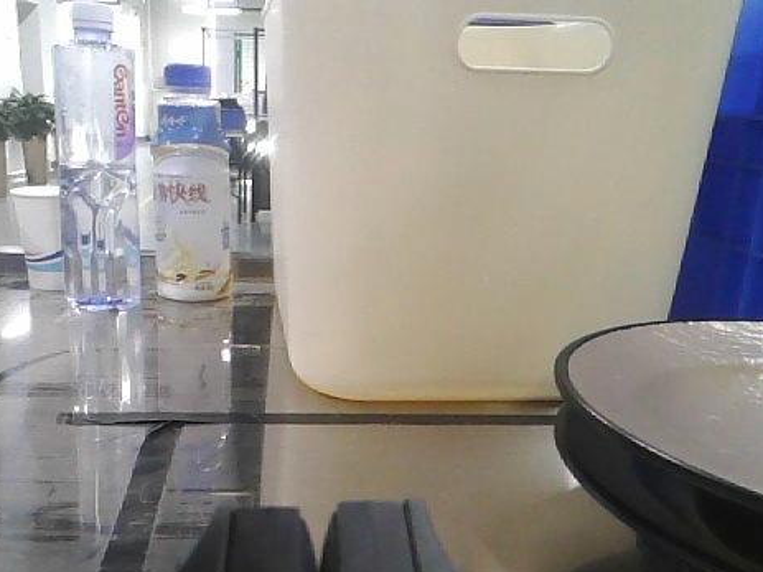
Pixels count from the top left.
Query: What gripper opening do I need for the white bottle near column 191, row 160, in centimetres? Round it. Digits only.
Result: 6
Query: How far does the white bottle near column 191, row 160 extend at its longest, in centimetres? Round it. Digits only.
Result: 18
